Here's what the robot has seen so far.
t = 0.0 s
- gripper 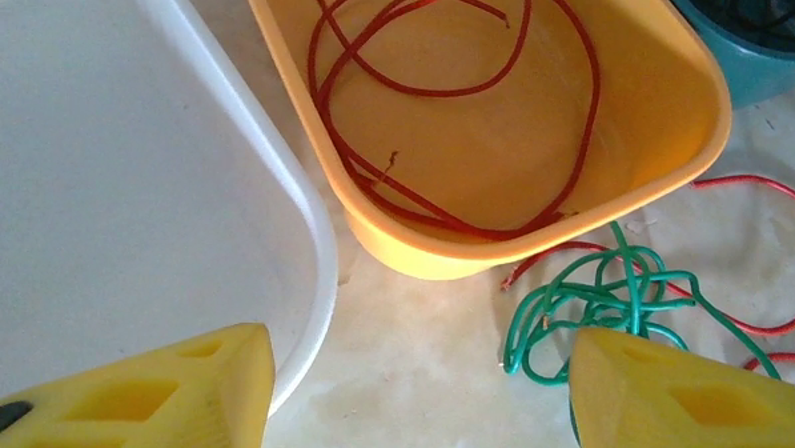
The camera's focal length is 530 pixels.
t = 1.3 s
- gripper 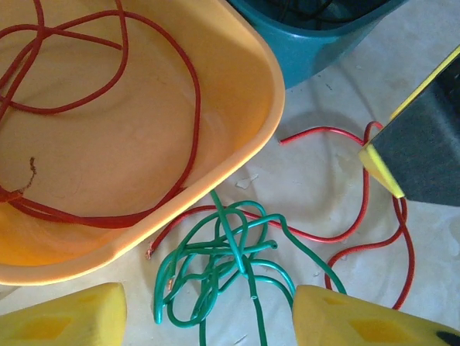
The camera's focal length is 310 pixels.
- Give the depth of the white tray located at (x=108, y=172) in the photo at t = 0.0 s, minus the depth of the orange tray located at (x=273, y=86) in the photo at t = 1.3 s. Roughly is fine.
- 71 mm.
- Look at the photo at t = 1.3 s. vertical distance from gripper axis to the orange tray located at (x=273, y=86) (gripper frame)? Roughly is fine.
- 52 mm up.
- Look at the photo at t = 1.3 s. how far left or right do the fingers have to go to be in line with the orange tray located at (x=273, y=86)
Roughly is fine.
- 30 mm to the right.
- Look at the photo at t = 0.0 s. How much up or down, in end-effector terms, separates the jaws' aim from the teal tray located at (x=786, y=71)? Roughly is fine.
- 9 mm up.
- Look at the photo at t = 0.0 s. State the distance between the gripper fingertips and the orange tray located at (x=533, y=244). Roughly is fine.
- Around 74 mm.
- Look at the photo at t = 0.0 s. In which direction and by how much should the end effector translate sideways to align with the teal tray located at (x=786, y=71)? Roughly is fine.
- 157 mm to the right.
